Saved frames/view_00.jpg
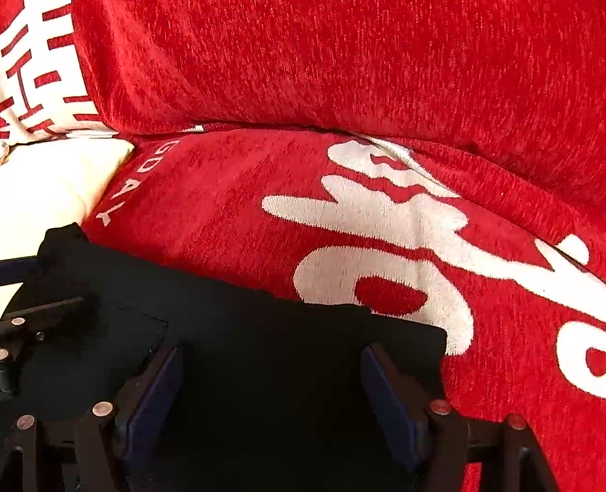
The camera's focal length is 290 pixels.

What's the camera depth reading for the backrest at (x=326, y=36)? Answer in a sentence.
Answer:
The depth of the backrest at (x=326, y=36) is 0.179 meters.
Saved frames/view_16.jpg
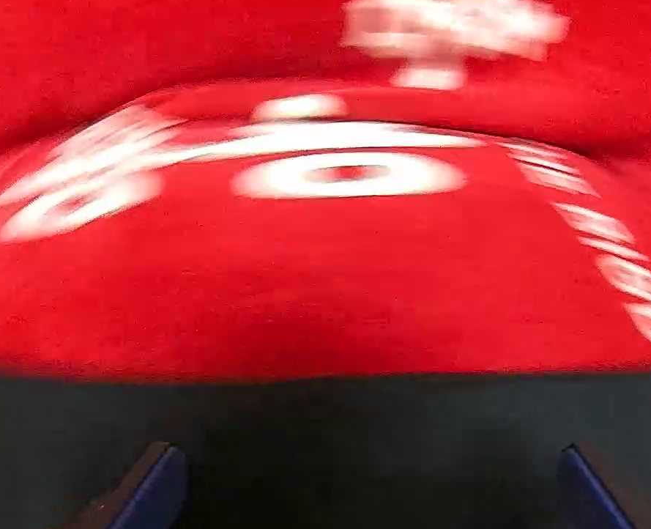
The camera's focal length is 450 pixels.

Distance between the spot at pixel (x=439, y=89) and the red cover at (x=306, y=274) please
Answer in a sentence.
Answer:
The distance from the spot at pixel (x=439, y=89) to the red cover at (x=306, y=274) is 0.243 meters.
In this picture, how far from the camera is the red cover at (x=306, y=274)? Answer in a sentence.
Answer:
The red cover at (x=306, y=274) has a depth from the camera of 0.220 meters.
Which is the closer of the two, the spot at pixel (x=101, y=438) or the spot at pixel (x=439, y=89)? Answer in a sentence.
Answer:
For the spot at pixel (x=101, y=438) versus the spot at pixel (x=439, y=89), closer to the camera is the spot at pixel (x=101, y=438).
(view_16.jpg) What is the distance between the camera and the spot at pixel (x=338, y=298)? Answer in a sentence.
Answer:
The distance between the camera and the spot at pixel (x=338, y=298) comes out to 0.211 meters.
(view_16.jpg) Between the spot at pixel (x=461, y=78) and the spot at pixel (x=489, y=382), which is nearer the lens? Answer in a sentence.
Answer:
Checking the spot at pixel (x=489, y=382) against the spot at pixel (x=461, y=78), the one with less depth is the spot at pixel (x=489, y=382).
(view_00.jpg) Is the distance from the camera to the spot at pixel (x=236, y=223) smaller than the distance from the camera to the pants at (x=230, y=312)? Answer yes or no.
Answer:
No.
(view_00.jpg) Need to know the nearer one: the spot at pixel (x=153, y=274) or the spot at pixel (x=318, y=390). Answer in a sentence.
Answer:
The nearer to the camera, of the spot at pixel (x=153, y=274) and the spot at pixel (x=318, y=390), is the spot at pixel (x=318, y=390).
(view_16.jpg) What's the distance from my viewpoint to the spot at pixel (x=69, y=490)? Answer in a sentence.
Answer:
The image puts the spot at pixel (x=69, y=490) at a depth of 0.136 meters.
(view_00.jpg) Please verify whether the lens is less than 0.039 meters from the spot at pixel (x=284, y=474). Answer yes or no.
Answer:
No.
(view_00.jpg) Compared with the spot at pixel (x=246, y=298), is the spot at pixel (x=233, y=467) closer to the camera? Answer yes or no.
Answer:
Yes.
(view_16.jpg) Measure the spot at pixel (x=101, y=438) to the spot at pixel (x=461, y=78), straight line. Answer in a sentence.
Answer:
Measured point to point, the spot at pixel (x=101, y=438) and the spot at pixel (x=461, y=78) are 0.388 meters apart.
